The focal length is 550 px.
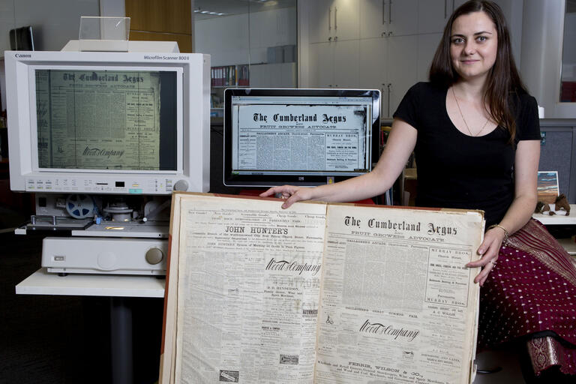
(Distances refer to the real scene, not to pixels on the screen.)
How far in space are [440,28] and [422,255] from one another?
5213 mm

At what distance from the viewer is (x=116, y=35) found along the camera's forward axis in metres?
1.45

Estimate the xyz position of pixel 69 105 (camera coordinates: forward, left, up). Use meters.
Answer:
(1.32, 0.52, 0.21)

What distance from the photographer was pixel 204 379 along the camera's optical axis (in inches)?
43.4

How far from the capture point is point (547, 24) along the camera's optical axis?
4852 millimetres

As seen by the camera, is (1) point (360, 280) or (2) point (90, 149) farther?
(2) point (90, 149)

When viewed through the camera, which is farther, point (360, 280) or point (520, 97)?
point (520, 97)

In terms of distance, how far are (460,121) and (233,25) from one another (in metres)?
5.62

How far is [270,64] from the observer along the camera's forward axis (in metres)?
6.71

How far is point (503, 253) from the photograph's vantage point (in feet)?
4.07

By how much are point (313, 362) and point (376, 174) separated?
0.50 metres

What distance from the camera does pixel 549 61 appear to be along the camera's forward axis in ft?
16.1

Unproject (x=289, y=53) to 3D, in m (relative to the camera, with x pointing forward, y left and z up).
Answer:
(6.79, -0.02, 1.70)

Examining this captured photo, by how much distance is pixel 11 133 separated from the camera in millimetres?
1297

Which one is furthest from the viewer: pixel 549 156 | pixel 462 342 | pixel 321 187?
pixel 549 156

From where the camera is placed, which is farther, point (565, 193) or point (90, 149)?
point (565, 193)

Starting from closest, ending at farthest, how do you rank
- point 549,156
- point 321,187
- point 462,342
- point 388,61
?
point 462,342 < point 321,187 < point 549,156 < point 388,61

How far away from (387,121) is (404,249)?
194 cm

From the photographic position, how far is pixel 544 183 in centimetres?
227

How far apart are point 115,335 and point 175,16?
4.26 meters

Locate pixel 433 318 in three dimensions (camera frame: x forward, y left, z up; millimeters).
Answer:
(1013, -267, -231)

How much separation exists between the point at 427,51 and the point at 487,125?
15.9ft

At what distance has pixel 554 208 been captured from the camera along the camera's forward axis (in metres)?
2.15
